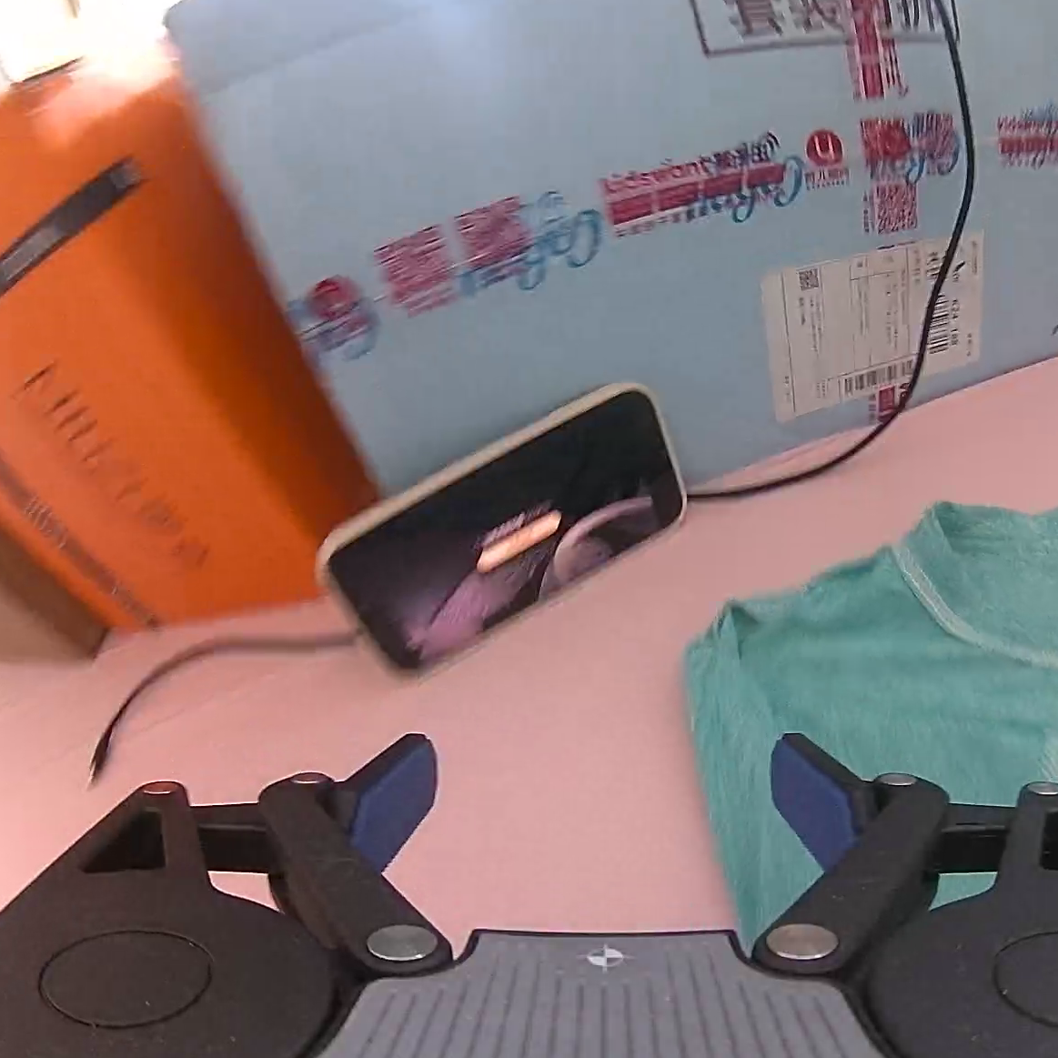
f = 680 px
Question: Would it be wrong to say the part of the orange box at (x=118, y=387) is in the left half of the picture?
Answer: no

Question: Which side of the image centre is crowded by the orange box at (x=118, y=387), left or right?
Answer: left

